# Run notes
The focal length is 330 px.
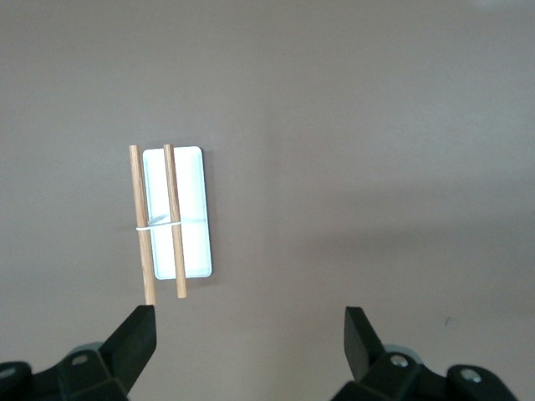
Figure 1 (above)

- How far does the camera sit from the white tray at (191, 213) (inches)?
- 23.0 inches.
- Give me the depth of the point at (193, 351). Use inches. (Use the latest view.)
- 24.3 inches.
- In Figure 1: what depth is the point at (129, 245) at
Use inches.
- 23.6 inches.
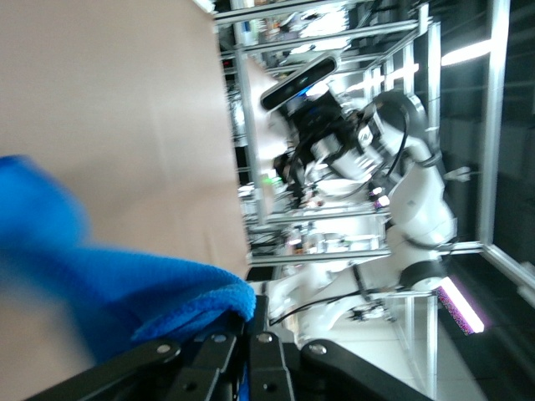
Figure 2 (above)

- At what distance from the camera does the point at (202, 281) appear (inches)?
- 6.3 inches.
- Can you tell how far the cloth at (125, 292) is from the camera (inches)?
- 6.5 inches.
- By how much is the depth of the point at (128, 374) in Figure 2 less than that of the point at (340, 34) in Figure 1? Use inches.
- 18.5 inches.
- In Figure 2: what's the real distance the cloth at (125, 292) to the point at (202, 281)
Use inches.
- 1.6 inches.
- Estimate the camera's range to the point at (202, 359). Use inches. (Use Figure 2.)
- 4.2 inches.
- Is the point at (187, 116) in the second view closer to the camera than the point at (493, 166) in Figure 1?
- No.
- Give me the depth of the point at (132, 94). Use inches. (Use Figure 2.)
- 28.0 inches.
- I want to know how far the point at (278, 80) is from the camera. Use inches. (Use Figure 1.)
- 22.6 inches.
